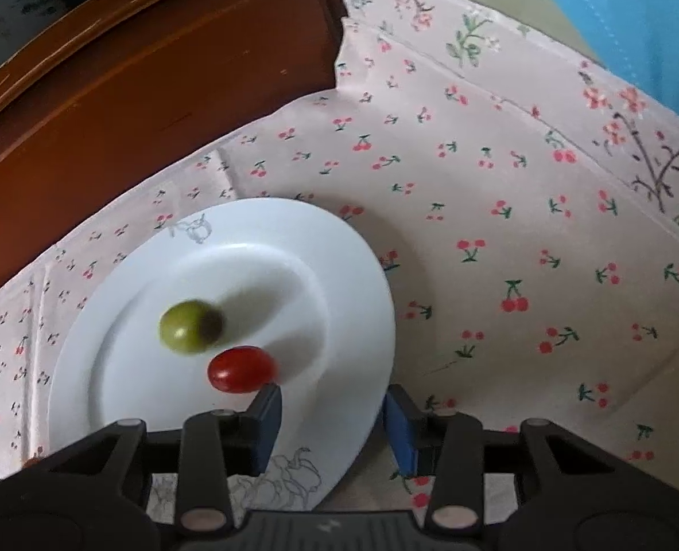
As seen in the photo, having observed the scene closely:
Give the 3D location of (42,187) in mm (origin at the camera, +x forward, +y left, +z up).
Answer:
(295, 251, 78)

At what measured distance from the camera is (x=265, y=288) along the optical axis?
0.219 m

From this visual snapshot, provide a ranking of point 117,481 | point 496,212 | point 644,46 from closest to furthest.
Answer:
point 117,481
point 644,46
point 496,212

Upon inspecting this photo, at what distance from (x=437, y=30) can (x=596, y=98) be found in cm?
10.8

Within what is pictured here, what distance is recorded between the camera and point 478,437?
0.271 feet

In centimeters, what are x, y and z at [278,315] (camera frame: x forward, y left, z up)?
(20.6, 3.0, -1.9)

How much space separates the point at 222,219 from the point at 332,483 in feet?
0.556

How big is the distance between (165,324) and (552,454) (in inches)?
7.33

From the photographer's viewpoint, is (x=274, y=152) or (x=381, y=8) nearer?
(x=381, y=8)

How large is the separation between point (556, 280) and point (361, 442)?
0.112 metres

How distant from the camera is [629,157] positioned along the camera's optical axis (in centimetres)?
13.2

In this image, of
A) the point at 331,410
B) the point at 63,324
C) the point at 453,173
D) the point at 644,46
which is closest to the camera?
the point at 644,46

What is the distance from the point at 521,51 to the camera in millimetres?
156

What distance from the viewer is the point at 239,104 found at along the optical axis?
326 mm

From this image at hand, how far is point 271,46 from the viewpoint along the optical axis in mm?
302

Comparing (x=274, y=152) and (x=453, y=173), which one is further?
(x=274, y=152)

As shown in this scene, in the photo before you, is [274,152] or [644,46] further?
[274,152]

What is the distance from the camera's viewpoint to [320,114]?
31.5 centimetres

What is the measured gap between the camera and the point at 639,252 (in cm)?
14.6

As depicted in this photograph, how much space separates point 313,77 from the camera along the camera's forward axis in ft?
1.091

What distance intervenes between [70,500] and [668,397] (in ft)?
0.607

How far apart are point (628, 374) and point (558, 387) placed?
31 mm

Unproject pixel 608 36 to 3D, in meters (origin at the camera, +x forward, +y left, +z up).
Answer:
(0.109, -0.093, 0.084)
